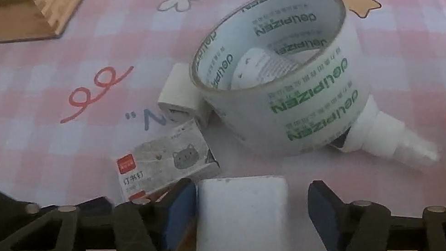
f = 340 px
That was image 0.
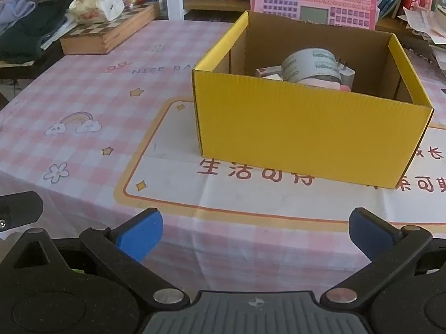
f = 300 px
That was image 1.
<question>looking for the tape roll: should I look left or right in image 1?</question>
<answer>right</answer>
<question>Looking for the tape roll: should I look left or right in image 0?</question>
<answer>right</answer>
